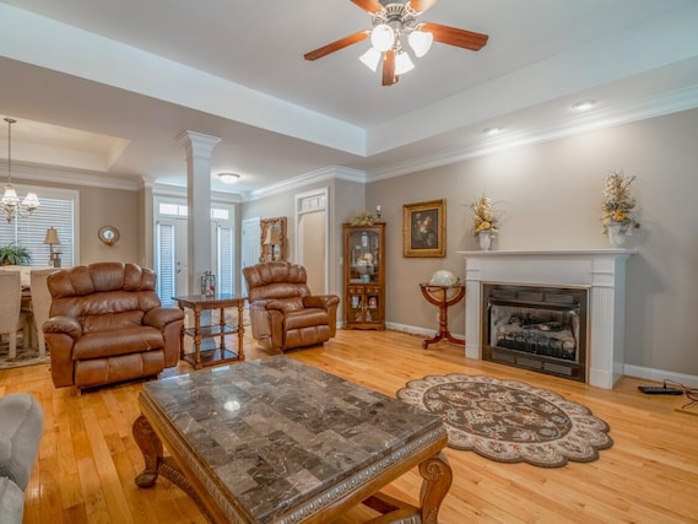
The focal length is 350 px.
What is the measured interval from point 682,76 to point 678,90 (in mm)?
295

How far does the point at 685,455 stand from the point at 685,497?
51cm

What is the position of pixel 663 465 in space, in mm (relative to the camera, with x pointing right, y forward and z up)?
(1789, 2062, -1163)

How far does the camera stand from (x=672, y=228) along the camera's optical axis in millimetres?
3351

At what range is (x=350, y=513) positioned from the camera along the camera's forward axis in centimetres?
166

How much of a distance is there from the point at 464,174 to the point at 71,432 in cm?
488

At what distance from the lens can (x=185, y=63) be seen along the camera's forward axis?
333 centimetres

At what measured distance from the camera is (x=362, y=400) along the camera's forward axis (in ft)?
5.43

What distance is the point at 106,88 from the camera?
9.87 feet

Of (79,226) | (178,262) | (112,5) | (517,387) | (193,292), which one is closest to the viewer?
(112,5)

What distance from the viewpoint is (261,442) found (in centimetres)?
127

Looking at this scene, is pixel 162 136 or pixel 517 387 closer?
pixel 517 387

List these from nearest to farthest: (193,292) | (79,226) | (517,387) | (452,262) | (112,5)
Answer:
(112,5) → (517,387) → (193,292) → (452,262) → (79,226)

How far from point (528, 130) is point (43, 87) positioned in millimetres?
4937

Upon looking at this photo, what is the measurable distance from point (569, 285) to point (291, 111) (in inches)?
143

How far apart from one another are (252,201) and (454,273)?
5019 mm

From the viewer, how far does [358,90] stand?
3866 mm

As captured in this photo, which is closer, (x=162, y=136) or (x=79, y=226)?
(x=162, y=136)

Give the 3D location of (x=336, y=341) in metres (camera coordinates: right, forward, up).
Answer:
(-0.18, 4.91, -1.12)

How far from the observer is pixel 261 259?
7.32 metres

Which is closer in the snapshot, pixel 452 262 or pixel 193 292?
pixel 193 292

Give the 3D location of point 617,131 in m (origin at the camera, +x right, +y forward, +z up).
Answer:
(2.71, 3.64, 1.32)

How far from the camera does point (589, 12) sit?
274 centimetres
